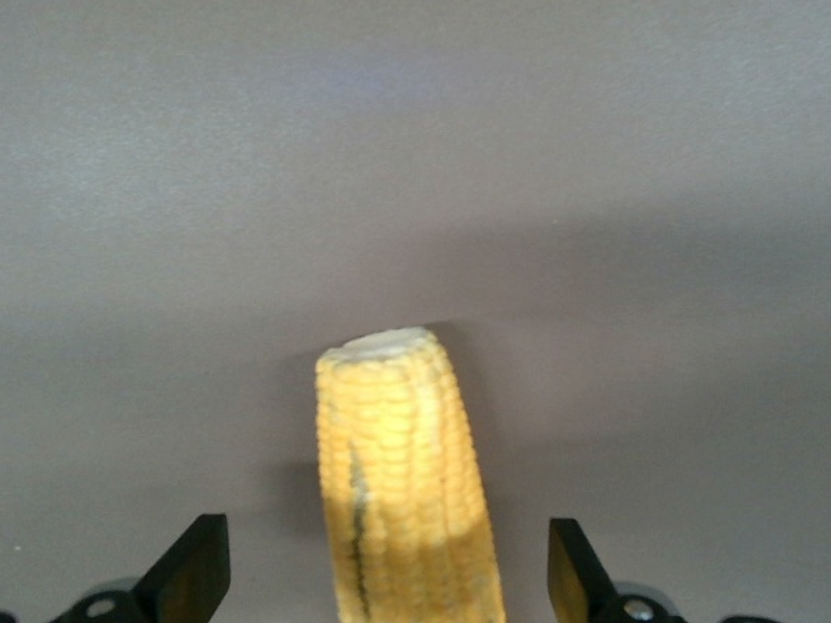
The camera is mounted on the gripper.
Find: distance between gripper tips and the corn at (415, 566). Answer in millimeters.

27 mm.

